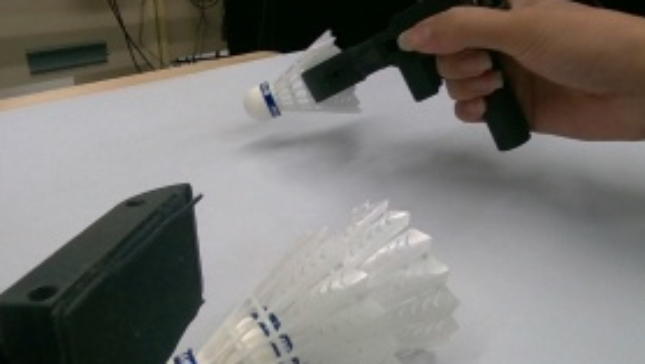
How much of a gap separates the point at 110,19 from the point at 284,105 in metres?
1.350

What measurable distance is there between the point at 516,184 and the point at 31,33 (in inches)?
56.16

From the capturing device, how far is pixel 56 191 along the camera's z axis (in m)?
0.319

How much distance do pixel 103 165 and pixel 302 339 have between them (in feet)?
0.795

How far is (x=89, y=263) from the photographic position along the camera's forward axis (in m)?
0.071

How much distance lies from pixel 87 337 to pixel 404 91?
0.480 m

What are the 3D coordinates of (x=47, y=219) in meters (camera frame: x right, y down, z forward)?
(-0.149, 0.020, 0.292)

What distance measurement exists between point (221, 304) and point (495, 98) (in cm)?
19.7

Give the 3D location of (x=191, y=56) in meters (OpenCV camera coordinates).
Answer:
(-0.438, -0.425, 1.749)

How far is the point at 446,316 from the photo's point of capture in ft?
0.548

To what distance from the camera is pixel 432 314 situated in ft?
0.544

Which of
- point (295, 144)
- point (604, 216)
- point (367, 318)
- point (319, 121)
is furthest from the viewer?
point (319, 121)

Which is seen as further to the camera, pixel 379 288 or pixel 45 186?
pixel 45 186

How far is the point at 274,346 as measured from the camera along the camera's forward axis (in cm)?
16.1

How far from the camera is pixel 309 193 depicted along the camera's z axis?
322 mm

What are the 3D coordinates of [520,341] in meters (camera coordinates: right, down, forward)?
(0.085, 0.069, 0.209)

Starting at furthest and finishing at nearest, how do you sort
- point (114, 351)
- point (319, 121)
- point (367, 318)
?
point (319, 121)
point (367, 318)
point (114, 351)

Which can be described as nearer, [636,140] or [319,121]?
[636,140]

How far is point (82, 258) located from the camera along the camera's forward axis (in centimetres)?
7.2

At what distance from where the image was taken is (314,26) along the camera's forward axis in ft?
5.182

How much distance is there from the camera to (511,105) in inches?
11.90

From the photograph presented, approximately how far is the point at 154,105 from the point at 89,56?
1.216m

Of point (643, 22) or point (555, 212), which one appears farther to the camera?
point (555, 212)
